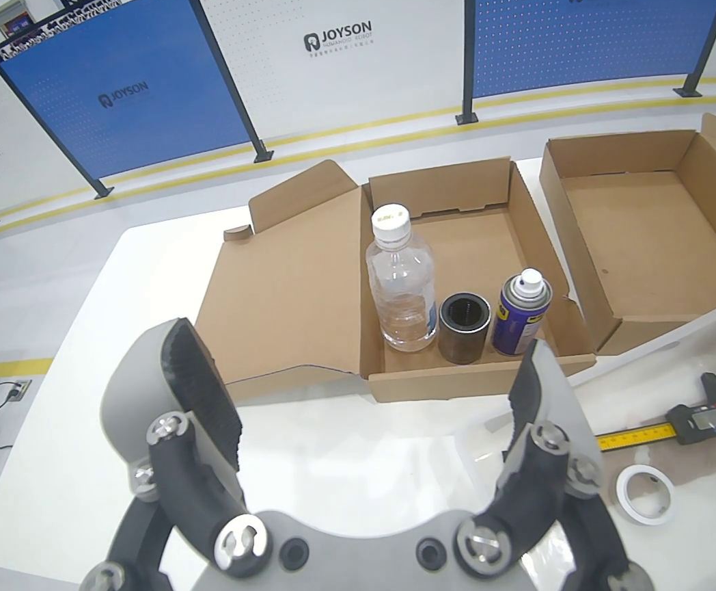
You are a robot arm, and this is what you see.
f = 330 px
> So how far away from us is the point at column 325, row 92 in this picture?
Roughly 222.9cm.
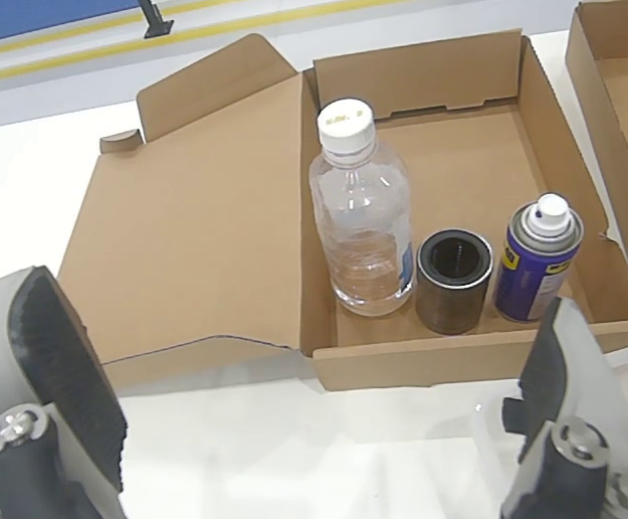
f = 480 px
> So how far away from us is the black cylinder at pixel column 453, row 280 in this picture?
Roughly 31.8cm.
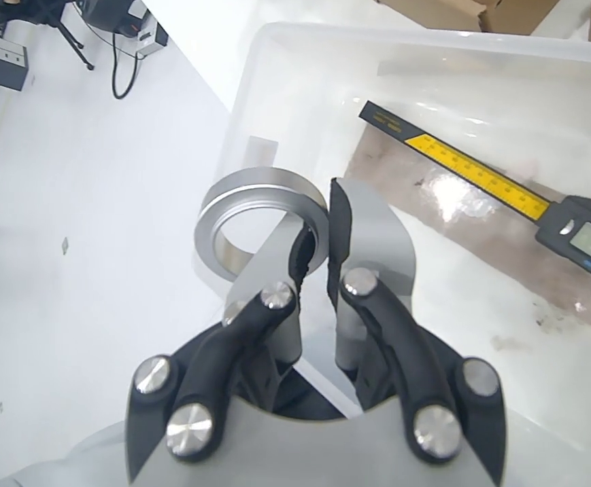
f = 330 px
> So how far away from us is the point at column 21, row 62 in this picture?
Roughly 426.0cm.
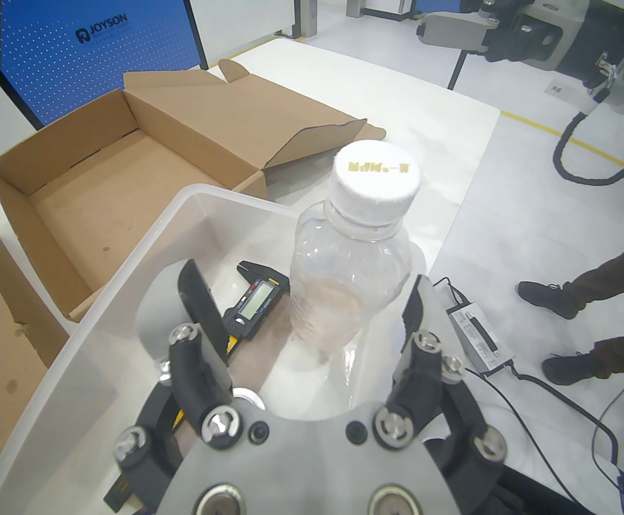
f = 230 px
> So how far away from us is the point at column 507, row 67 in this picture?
Roughly 238.1cm.
